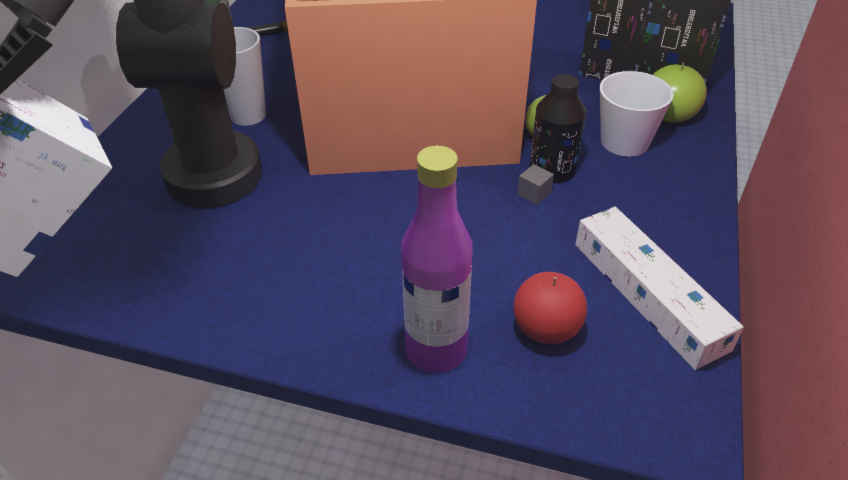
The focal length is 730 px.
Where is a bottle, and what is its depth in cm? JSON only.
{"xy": [559, 129], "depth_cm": 82.8}
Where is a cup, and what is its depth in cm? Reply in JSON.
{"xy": [630, 123], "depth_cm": 87.6}
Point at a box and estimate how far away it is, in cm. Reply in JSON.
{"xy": [658, 288], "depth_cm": 71.0}
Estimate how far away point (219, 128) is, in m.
0.821
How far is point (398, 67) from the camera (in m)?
0.804
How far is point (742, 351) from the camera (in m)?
1.220
